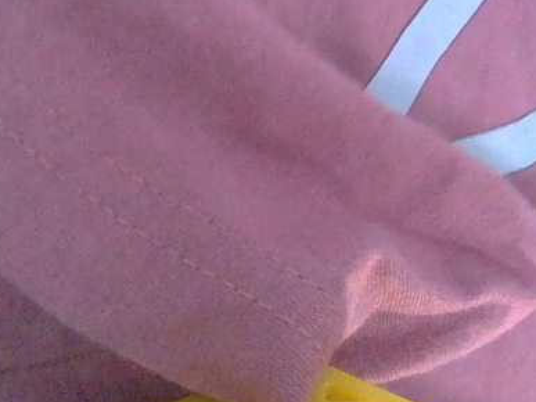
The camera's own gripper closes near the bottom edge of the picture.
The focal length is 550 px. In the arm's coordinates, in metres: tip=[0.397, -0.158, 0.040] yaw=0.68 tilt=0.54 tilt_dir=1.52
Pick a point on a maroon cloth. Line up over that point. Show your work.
Maroon cloth: at (126, 189)
Going straight down, the gripper lands at: (256, 359)
Error right in the image: about -0.026 m
Error up in the image: about 0.035 m
Image right, in the arm's axes = (cos(yaw), sin(yaw)) = (cos(0.68), sin(0.68)) = (0.778, 0.629)
Image up, in the arm's axes = (-sin(yaw), cos(yaw)) = (-0.629, 0.778)
Move = error right * image right + error up * image up = -0.026 * (0.778, 0.629) + 0.035 * (-0.629, 0.778) = (-0.042, 0.011) m
New position = tip + move = (0.397, -0.158) + (-0.042, 0.011) = (0.355, -0.147) m
Distance to move = sqrt((-0.042)^2 + 0.011^2) = 0.043 m
Lined up before moving (within 0.02 m)? 0.043 >= 0.02, so no
